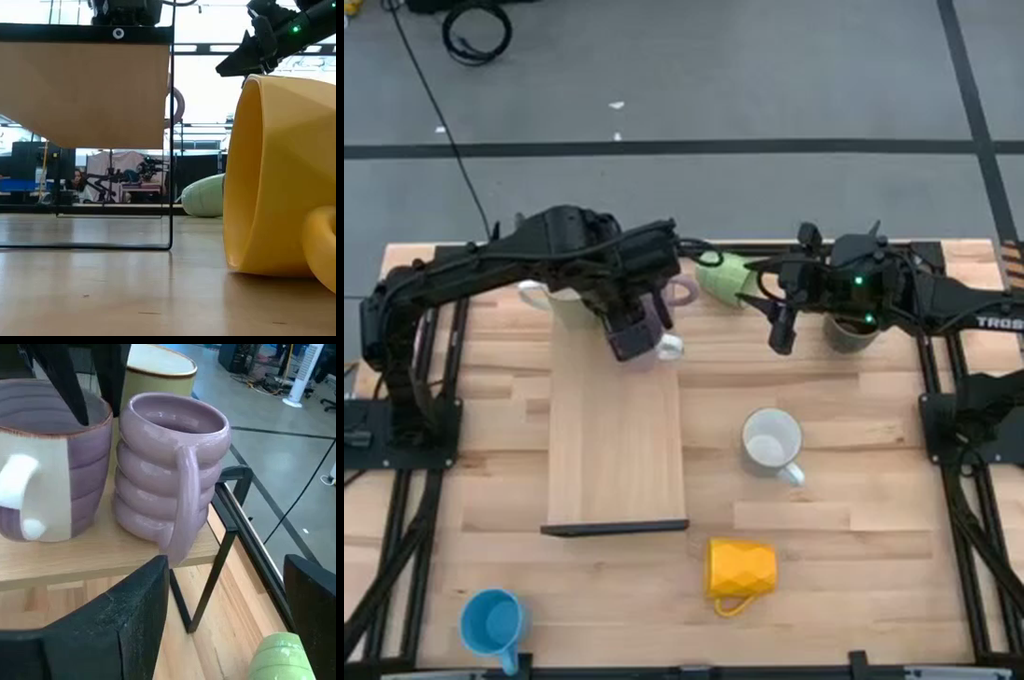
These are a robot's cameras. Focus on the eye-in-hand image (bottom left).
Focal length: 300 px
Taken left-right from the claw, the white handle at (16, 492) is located 11.4 cm left.
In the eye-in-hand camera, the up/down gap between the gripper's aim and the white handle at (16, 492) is 0.7 cm up.
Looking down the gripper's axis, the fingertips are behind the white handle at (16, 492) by 6.5 cm.
